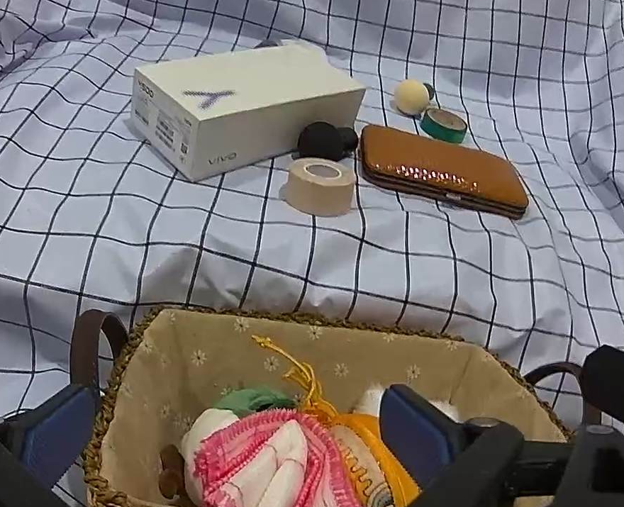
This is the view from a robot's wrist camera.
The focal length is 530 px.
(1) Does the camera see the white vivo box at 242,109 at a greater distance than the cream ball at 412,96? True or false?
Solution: False.
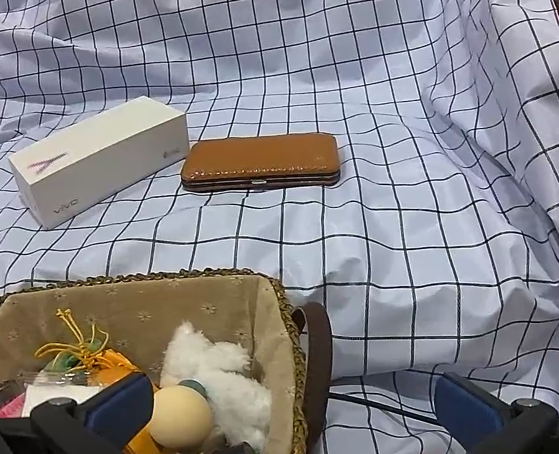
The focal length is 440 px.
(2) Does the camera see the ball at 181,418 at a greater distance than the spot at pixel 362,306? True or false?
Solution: False.
